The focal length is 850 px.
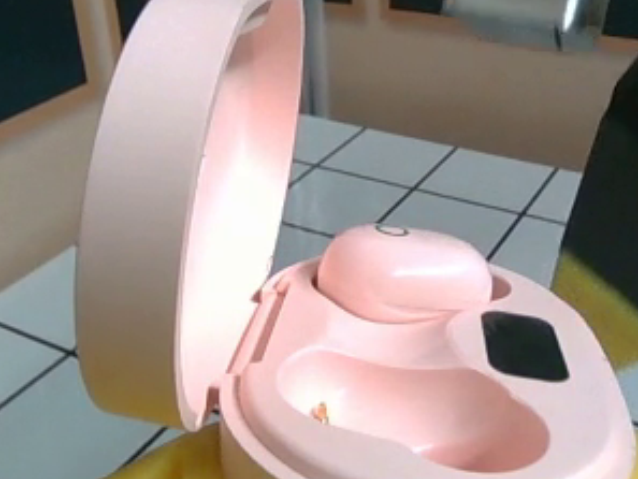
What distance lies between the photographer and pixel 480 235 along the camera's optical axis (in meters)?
0.668

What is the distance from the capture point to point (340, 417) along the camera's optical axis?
0.085m

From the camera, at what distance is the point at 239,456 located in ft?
0.245

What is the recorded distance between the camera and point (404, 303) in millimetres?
94

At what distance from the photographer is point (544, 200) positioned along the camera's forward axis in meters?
0.709

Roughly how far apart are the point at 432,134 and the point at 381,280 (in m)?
0.801

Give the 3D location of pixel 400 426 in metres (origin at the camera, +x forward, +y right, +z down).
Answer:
(0.083, 0.008, 0.018)

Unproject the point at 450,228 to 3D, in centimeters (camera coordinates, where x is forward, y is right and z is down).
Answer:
(68.0, 10.6, -0.9)

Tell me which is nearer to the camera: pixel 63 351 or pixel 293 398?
pixel 293 398

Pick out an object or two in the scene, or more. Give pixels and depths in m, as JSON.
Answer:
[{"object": "open pale pink charging case", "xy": [426, 462], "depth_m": 0.070}]

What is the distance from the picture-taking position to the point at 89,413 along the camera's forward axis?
0.524 meters

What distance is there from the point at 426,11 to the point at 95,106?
1.087 ft

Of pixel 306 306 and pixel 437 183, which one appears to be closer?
pixel 306 306

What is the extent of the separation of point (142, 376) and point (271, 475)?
2.0cm

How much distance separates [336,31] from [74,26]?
31.1cm

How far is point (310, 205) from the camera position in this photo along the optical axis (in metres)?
0.724

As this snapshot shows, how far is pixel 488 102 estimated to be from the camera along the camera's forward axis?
82.9 centimetres

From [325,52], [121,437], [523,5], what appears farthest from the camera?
[325,52]
